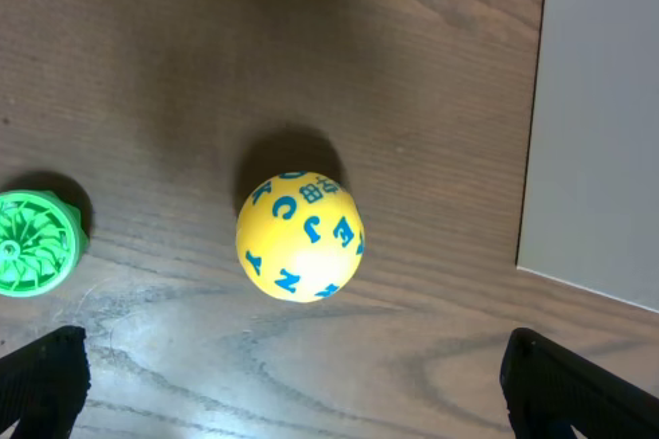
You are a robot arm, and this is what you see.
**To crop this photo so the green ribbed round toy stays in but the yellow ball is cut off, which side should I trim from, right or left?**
right

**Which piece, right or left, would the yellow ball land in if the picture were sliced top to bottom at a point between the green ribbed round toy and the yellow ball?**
right

